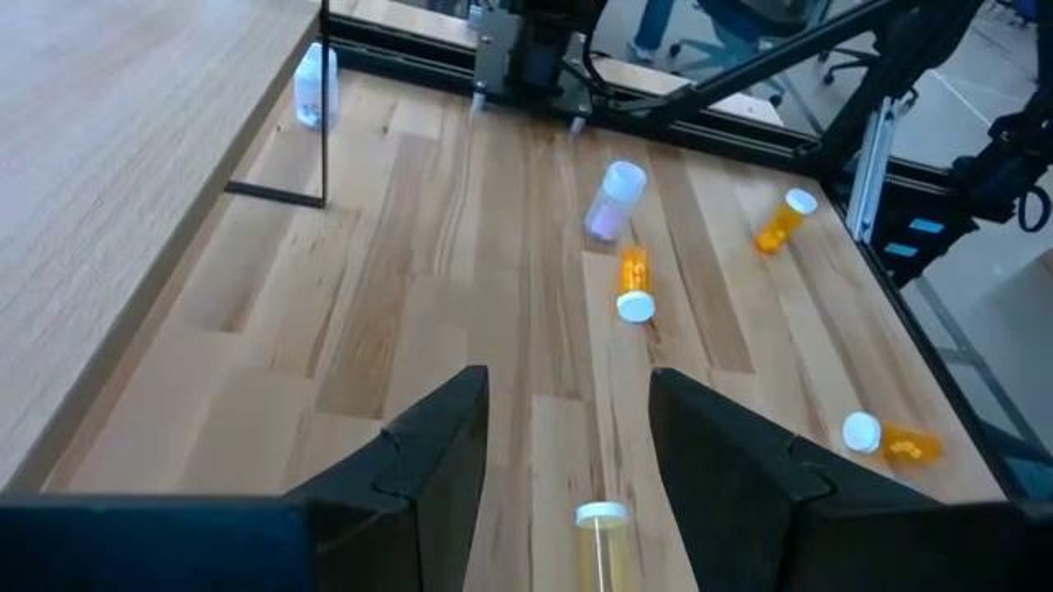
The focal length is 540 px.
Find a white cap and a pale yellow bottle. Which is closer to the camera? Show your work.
White cap: at (861, 433), depth ≈ 36.6 cm
Pale yellow bottle: at (598, 558), depth ≈ 28.3 cm
Compare the depths: 28.3 < 36.6
Answer: pale yellow bottle
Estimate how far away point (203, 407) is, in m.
0.280
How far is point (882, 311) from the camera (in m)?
0.493
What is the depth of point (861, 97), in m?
0.560
